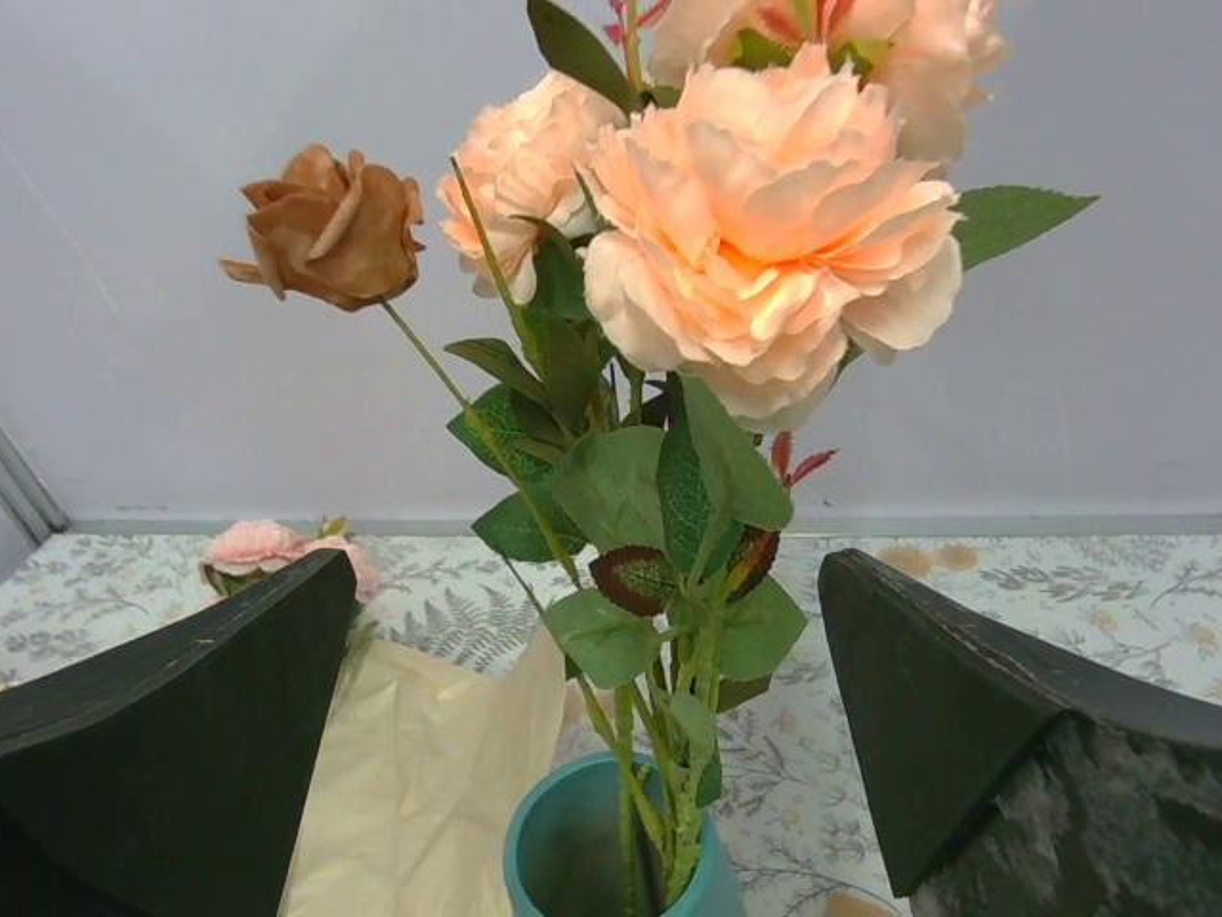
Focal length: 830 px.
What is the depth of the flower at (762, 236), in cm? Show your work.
Actual span ≈ 5.8 cm
Edges: (676, 105), (841, 356)
Span in pixels = √((841 − 676)² + (356 − 105)²) = 300 px
Depth = focal length × actual span ÷ span in pixels = 830 × 5.8 ÷ 300 = 16.0 cm
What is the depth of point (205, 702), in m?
0.094
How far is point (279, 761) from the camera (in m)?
0.115
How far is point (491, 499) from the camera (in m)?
0.766
